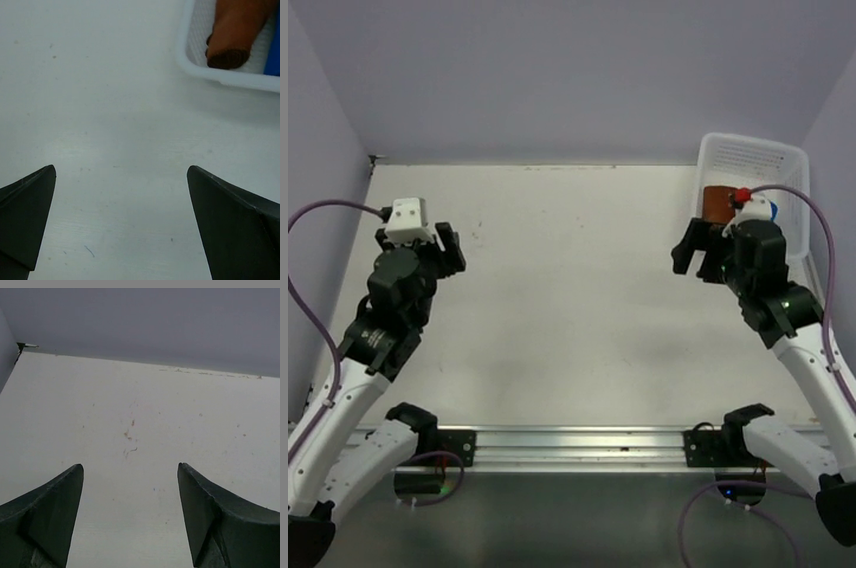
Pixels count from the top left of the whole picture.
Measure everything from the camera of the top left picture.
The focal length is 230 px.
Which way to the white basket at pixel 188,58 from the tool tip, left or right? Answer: right
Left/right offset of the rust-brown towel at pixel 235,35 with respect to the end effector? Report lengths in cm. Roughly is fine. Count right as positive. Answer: 15
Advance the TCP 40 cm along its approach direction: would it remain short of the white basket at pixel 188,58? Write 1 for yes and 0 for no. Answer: 0
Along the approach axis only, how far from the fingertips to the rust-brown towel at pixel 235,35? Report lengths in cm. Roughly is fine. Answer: 22
